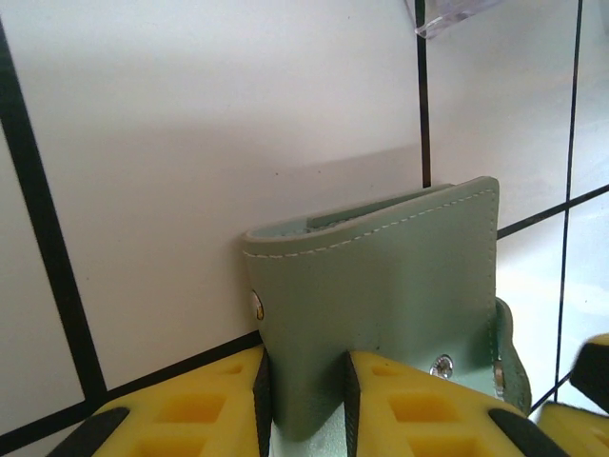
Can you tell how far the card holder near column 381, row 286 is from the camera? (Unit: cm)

8.8

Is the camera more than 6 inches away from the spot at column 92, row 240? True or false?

false

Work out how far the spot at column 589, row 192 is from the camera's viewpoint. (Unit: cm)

18.8

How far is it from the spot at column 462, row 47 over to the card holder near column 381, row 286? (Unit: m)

0.083

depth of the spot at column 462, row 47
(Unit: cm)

11.8

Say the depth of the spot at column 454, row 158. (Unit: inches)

4.9

